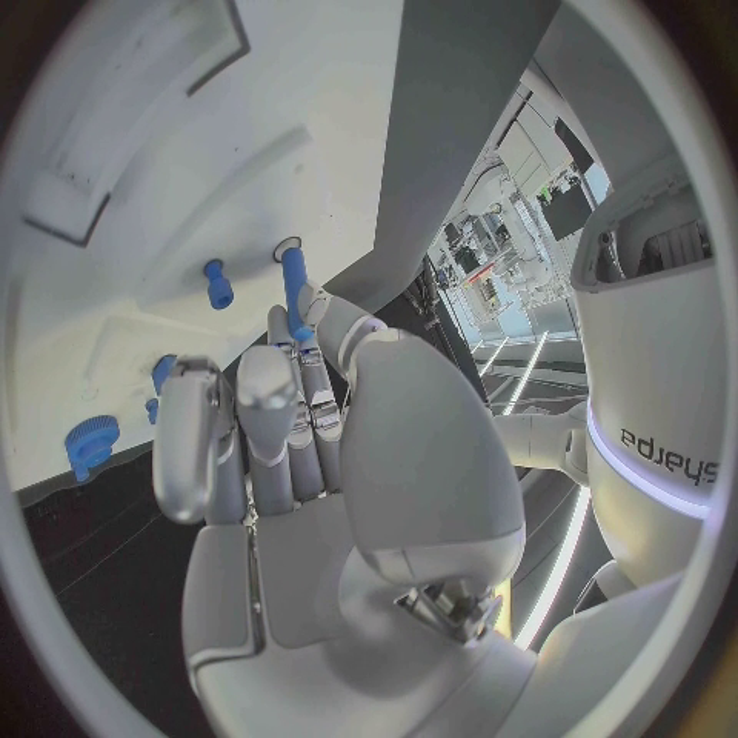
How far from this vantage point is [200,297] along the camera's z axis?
105mm

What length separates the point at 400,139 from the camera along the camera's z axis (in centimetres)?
10.4

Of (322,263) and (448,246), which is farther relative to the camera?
(448,246)

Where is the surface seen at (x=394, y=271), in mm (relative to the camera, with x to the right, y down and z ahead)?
(63, -150, 380)

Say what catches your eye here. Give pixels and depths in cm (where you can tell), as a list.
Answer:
- board [139,171]
- long blue peg [292,285]: 12.2 cm
- blue gear [89,446]
- short blue peg [219,282]: 9.0 cm

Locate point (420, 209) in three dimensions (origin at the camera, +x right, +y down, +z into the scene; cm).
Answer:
(7.1, -15.3, 21.6)

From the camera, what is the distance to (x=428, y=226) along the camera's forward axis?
0.28 m

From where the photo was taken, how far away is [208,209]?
0.218ft

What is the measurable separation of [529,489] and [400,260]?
348.1 cm

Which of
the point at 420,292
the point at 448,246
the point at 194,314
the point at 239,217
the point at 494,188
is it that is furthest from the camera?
the point at 448,246

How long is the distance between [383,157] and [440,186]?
119 millimetres

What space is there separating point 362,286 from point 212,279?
10.48 inches

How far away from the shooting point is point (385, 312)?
68.0 cm

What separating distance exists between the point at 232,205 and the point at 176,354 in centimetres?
11.2

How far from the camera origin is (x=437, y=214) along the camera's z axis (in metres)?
0.26

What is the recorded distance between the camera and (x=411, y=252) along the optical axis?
345 mm

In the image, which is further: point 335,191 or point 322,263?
point 322,263

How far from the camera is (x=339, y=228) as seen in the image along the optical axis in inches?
6.12
